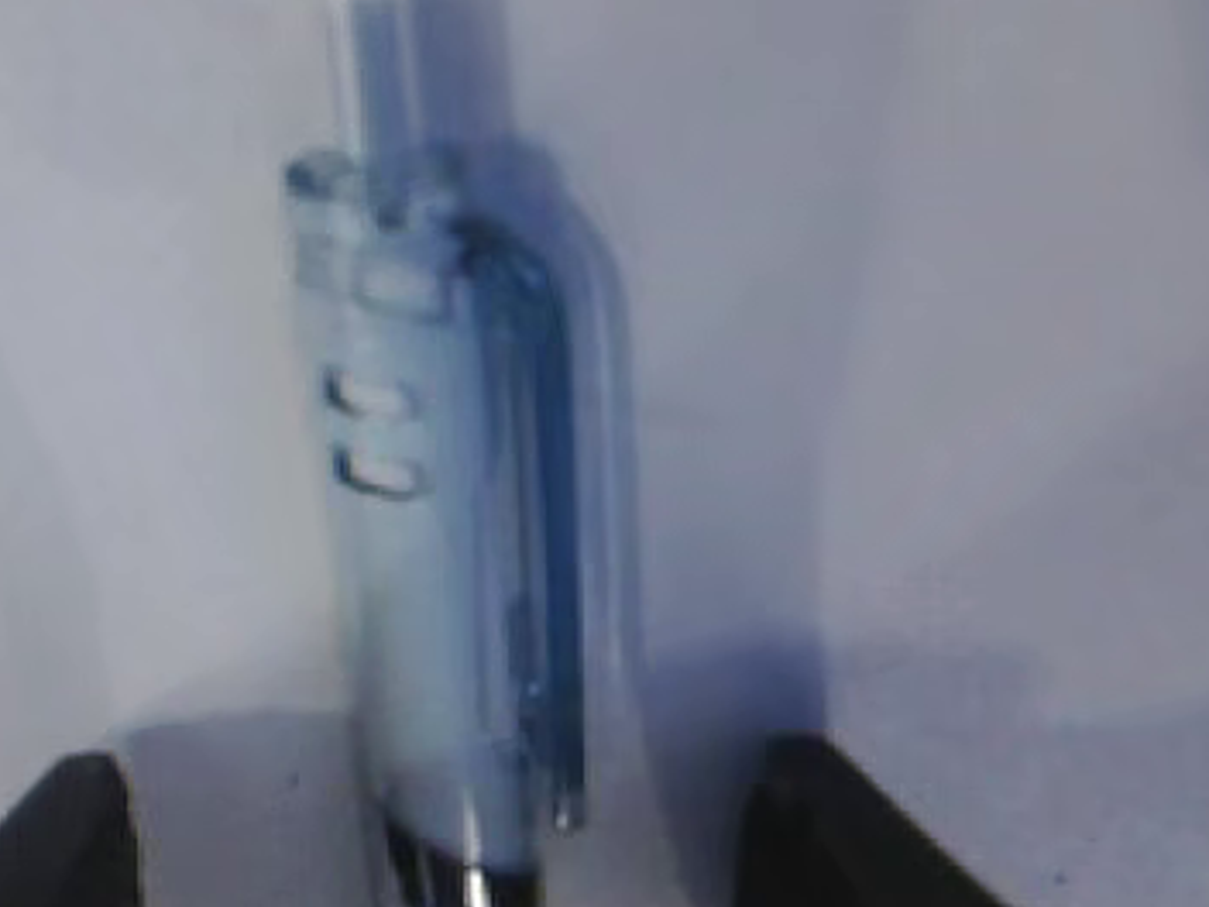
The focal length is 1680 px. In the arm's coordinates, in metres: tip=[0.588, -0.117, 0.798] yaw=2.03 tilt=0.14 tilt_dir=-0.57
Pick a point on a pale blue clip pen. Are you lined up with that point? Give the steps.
Pale blue clip pen: pixel (455, 719)
Spot straight below the gripper: (426, 798)
Error right in the picture ≈ 0.004 m
Error up in the picture ≈ 0.014 m
Picture right, in the arm's axes = (cos(yaw), sin(yaw)) = (cos(2.03), sin(2.03)) = (-0.443, 0.896)
Picture up, in the arm's axes = (-sin(yaw), cos(yaw)) = (-0.896, -0.443)
Move = error right * picture right + error up * picture up = 0.004 * (-0.443, 0.896) + 0.014 * (-0.896, -0.443) = (-0.014, -0.003) m
Target = tip + move = (0.588, -0.117) + (-0.014, -0.003) = (0.574, -0.120) m
Distance to move = sqrt((-0.014)^2 + (-0.003)^2) = 0.014 m
Lined up (within 0.02 m)? 0.014 < 0.02, so yes
